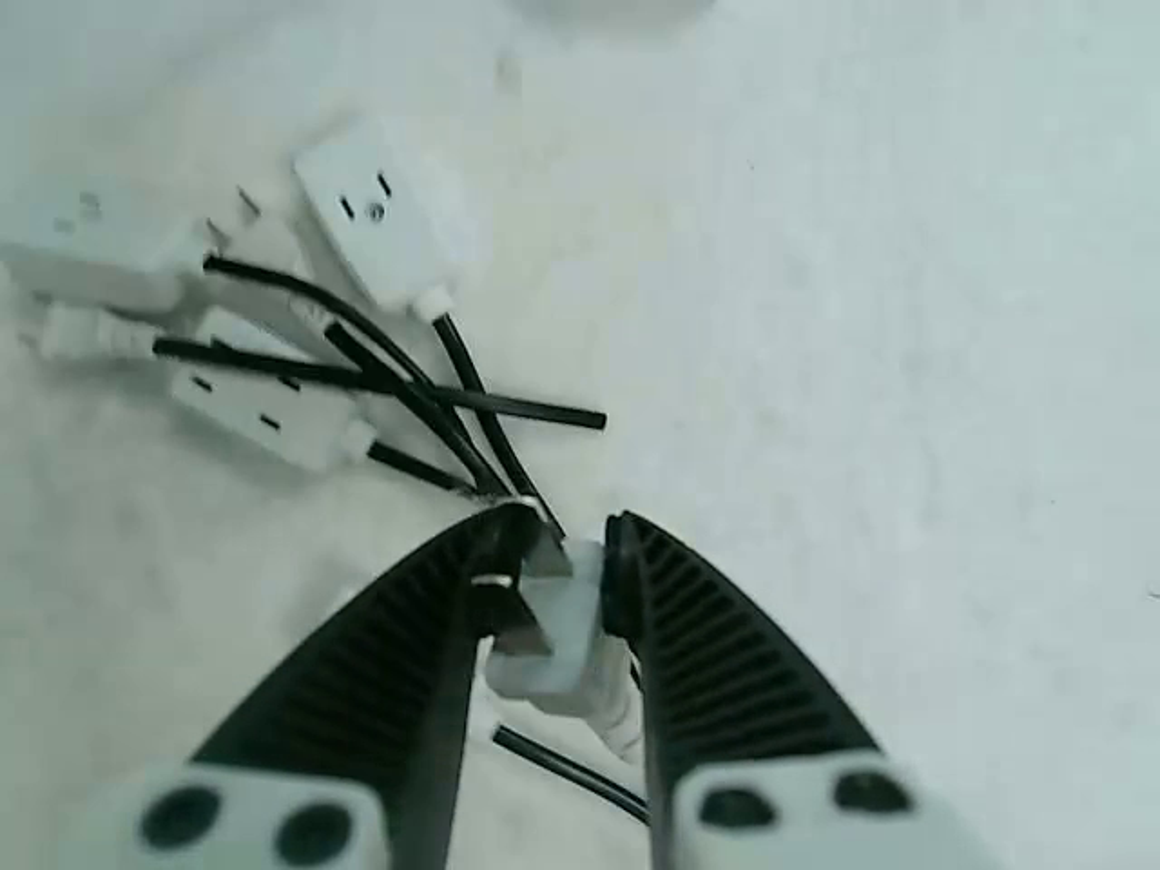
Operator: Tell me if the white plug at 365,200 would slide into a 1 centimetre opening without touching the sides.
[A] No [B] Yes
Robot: A
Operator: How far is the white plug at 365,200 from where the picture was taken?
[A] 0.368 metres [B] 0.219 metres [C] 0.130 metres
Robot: B
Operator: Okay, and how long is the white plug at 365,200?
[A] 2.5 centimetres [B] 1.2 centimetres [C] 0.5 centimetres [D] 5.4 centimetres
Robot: D
